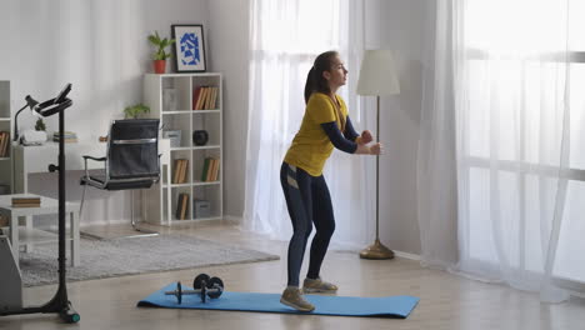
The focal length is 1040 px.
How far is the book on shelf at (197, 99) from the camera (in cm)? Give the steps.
Edge pixels: (198, 86), (195, 110)
Actual span ≈ 20.5 cm
Span in pixels = sqrt((198 - 195)^2 + (110 - 86)^2) = 24 px
Distance = focal length * actual span / span in pixels = 1040 * 20.5 / 24 = 888.3 cm
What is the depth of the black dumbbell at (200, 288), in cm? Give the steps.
Edge pixels: (168, 295), (219, 277)
Actual span ≈ 29.9 cm
Span in pixels = sqrt((219 - 168)^2 + (295 - 277)^2) = 54 px
Distance = focal length * actual span / span in pixels = 1040 * 29.9 / 54 = 575.9 cm
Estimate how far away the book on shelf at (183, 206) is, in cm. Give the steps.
Edge pixels: (184, 192), (181, 220)
Actual span ≈ 24.1 cm
Span in pixels = sqrt((184 - 181)^2 + (220 - 192)^2) = 28 px
Distance = focal length * actual span / span in pixels = 1040 * 24.1 / 28 = 895.1 cm
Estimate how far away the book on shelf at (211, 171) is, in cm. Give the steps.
Edge pixels: (212, 158), (210, 181)
Actual span ≈ 20.8 cm
Span in pixels = sqrt((212 - 210)^2 + (181 - 158)^2) = 23 px
Distance = focal length * actual span / span in pixels = 1040 * 20.8 / 23 = 940.5 cm
